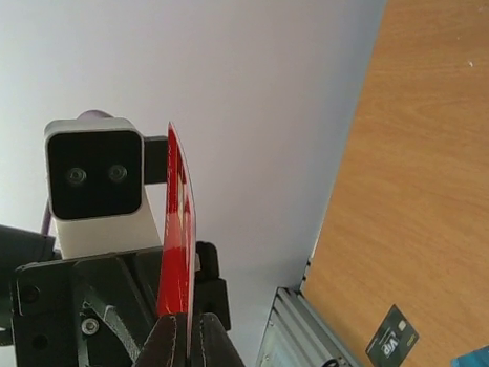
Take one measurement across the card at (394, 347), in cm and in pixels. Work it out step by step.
Physical size ≈ 4.5 cm
Endpoints: (376, 334), (406, 355)
Apparent size = sqrt((406 - 376)^2 + (355 - 334)^2) = 37 px
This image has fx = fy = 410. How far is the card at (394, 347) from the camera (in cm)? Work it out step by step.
Distance from the camera = focal length * physical size / apparent size = 410 * 4.5 / 37 = 49.9 cm
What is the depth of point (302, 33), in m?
0.686
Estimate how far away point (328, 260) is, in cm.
66.4
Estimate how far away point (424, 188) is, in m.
0.490
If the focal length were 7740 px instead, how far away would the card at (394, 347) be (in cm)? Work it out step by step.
Distance from the camera = focal length * physical size / apparent size = 7740 * 4.5 / 37 = 941.4 cm
